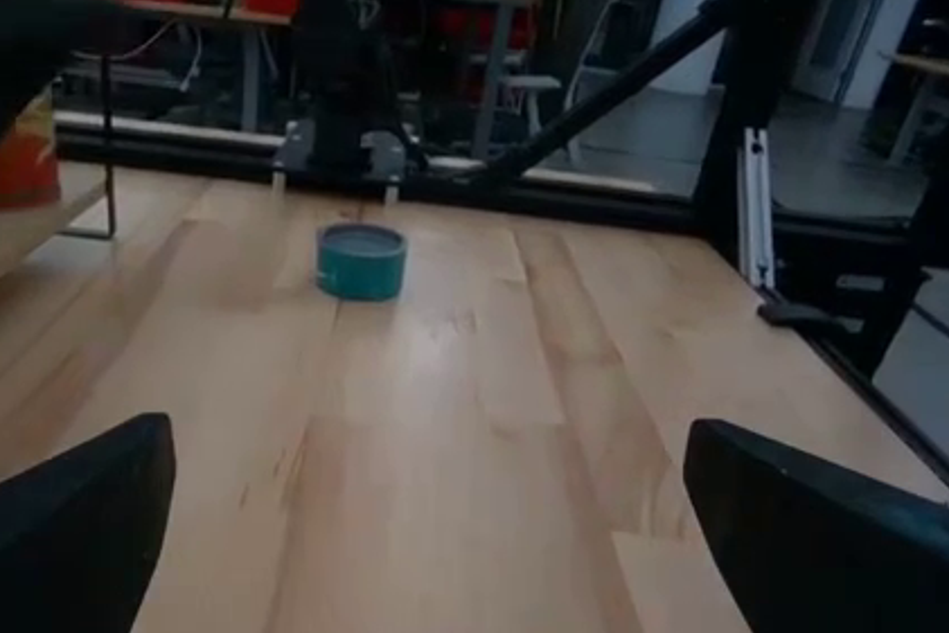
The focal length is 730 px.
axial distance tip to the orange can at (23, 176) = 0.353 m
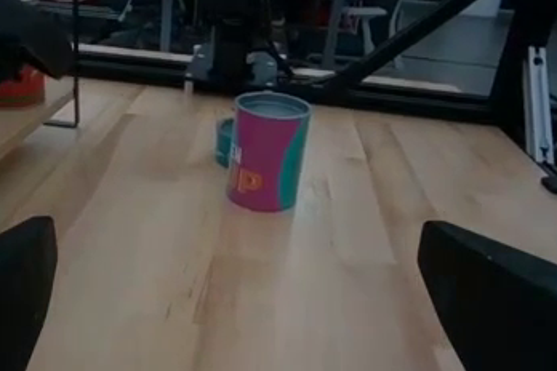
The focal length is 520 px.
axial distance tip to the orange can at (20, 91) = 0.372 m
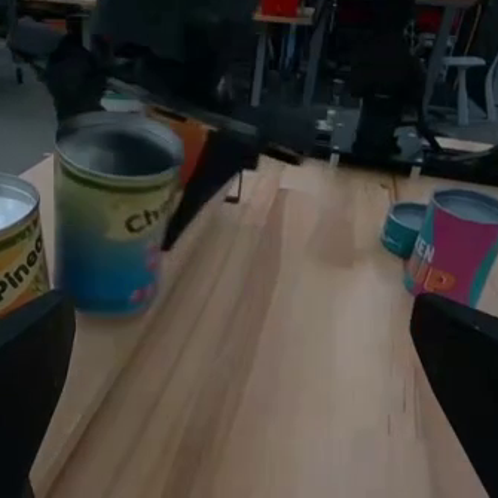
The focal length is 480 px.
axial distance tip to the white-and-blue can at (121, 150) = 0.149 m
